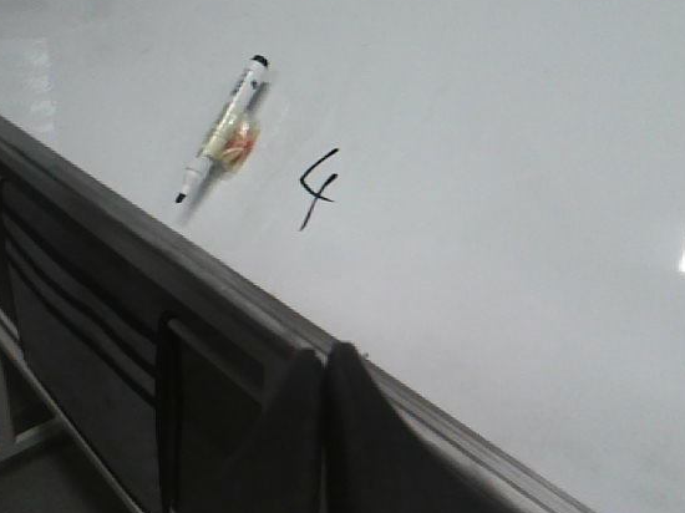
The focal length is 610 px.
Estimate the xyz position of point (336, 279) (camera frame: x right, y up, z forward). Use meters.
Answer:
(-0.003, -0.014, 0.370)

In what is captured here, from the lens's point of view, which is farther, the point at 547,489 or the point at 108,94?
the point at 108,94

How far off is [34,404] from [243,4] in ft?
3.399

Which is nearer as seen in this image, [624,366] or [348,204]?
[624,366]

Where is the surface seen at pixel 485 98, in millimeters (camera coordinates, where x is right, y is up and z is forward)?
(89, 98, 380)

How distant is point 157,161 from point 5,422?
0.974 metres

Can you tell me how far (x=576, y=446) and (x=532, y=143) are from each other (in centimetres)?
16.6

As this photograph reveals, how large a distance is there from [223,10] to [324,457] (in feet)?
1.730

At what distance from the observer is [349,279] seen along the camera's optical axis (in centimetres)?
36.7

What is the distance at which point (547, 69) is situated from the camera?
36.9 centimetres

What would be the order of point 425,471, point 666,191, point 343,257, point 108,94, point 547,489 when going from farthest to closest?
point 108,94 > point 343,257 > point 666,191 > point 547,489 > point 425,471

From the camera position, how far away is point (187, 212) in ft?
1.482

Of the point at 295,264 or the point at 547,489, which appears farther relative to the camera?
the point at 295,264

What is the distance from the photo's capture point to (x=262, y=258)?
1.320ft

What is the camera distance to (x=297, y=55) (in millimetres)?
474

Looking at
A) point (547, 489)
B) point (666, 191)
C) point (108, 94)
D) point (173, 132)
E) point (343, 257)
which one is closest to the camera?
point (547, 489)

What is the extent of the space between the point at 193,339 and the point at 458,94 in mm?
297

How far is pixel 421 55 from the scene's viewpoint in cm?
41.9

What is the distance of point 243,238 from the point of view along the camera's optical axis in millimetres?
417

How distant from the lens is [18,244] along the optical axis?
2.577 ft

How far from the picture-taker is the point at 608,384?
286 millimetres

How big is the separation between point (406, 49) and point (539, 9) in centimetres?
9.0

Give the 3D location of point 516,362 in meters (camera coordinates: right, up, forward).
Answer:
(0.085, -0.052, 0.306)
